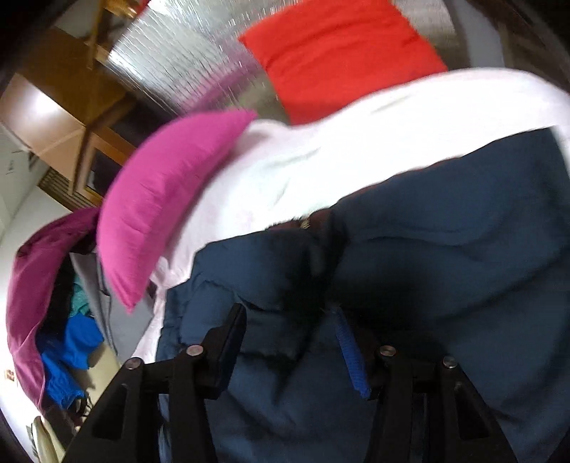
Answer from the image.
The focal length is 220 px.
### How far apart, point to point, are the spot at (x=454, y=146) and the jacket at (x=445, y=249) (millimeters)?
159 mm

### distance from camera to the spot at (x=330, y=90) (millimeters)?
341 mm

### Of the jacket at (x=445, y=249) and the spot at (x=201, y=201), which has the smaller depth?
the jacket at (x=445, y=249)

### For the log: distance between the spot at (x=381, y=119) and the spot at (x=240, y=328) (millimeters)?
304 mm

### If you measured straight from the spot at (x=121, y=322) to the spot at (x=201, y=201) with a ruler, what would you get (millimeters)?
411 mm

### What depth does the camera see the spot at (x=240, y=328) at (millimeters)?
96 mm

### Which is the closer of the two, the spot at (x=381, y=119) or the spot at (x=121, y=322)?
the spot at (x=381, y=119)

